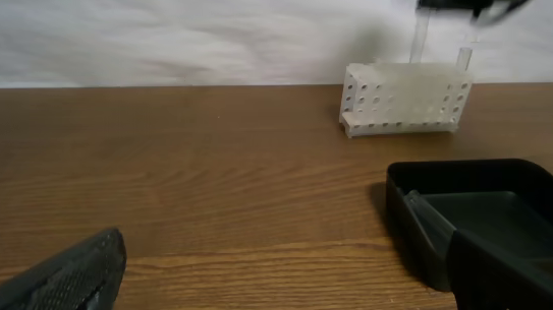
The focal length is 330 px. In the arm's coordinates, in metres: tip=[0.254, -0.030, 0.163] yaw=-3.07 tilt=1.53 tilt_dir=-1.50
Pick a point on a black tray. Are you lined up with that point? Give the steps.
Black tray: pixel (501, 198)
Going straight down, the gripper lands: below the image
Gap right in the image ≈ 0.255 m
Gap up in the image ≈ 0.231 m
Image right, in the arm's axes = (cos(yaw), sin(yaw)) = (cos(-3.07), sin(-3.07)) = (-0.997, -0.072)
Image up, in the arm's axes = (-sin(yaw), cos(yaw)) = (0.072, -0.997)
Move = gap right × image right + gap up × image up = 0.255 × (-0.997, -0.072) + 0.231 × (0.072, -0.997) = (-0.238, -0.249) m
Goal = tip + move = (0.254, -0.030) + (-0.238, -0.249) = (0.016, -0.279) m
Length of the move = √((-0.238)² + (-0.249)²) = 0.344 m
Lined up (within 0.02 m)? 0.344 ≥ 0.02, so no
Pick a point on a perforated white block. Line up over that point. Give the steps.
Perforated white block: pixel (402, 97)
Going straight down, the gripper lands: below the image
Gap right in the image ≈ 0.166 m
Gap up in the image ≈ 0.372 m
Image right, in the arm's axes = (cos(yaw), sin(yaw)) = (cos(-3.07), sin(-3.07)) = (-0.997, -0.072)
Image up, in the arm's axes = (-sin(yaw), cos(yaw)) = (0.072, -0.997)
Move = gap right × image right + gap up × image up = 0.166 × (-0.997, -0.072) + 0.372 × (0.072, -0.997) = (-0.139, -0.383) m
Goal = tip + move = (0.254, -0.030) + (-0.139, -0.383) = (0.115, -0.413) m
Length of the move = √((-0.139)² + (-0.383)²) = 0.407 m
Lined up to begin with (within 0.02 m)? 0.407 ≥ 0.02, so no
